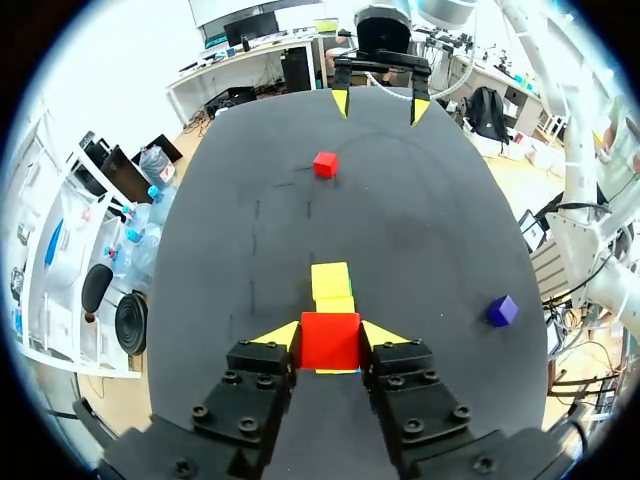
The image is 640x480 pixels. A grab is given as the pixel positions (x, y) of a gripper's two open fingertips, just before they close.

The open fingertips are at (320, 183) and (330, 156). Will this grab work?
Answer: Yes

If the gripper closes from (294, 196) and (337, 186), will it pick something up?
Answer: No

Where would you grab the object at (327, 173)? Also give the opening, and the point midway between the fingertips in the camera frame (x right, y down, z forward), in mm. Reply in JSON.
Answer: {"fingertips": [[306, 173], [347, 167]], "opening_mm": 70, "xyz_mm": [-5, -125, 339]}

